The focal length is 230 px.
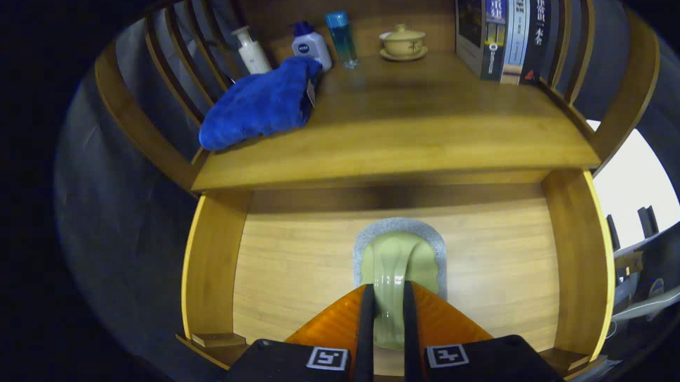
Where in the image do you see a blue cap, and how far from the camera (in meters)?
(302, 29), 0.313 meters

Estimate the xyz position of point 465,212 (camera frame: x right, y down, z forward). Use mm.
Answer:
(158, 32, 256)

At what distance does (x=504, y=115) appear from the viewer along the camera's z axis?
19.8 centimetres

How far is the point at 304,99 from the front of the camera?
274 millimetres

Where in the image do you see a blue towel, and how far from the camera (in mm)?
[261,105], 258 mm

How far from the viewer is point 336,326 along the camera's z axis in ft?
0.299

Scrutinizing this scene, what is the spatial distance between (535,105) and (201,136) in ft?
1.540

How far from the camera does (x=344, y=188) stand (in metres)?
0.334

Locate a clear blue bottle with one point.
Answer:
(342,39)

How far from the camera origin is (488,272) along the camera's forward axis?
8.11 inches

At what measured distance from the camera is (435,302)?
106 millimetres

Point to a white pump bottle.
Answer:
(251, 51)

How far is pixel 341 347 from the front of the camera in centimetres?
7.1

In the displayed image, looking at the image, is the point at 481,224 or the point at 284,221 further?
the point at 284,221

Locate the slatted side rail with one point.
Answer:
(188, 47)

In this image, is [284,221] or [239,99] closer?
[239,99]

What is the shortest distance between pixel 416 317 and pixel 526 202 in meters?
0.260

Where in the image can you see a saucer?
(413, 57)

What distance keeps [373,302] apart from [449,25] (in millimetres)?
529

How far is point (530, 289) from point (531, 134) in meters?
0.214

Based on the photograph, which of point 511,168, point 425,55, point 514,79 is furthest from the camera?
point 425,55

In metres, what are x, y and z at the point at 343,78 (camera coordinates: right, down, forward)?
(-0.004, -0.218, 0.341)

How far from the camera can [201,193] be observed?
0.963 ft
